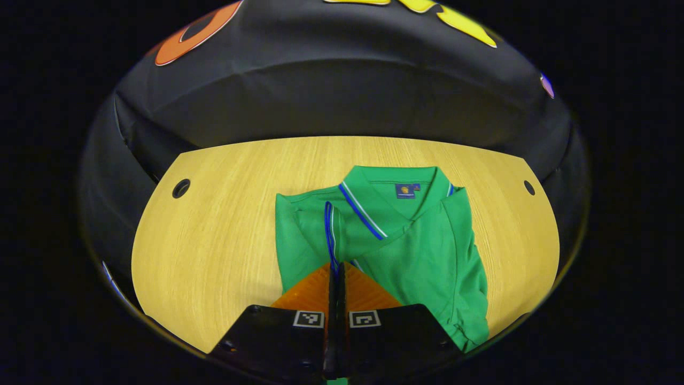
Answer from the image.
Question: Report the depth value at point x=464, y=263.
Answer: 16.5 centimeters

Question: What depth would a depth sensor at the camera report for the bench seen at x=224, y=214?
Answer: 23.0 centimeters

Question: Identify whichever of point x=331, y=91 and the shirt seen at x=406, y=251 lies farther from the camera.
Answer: point x=331, y=91

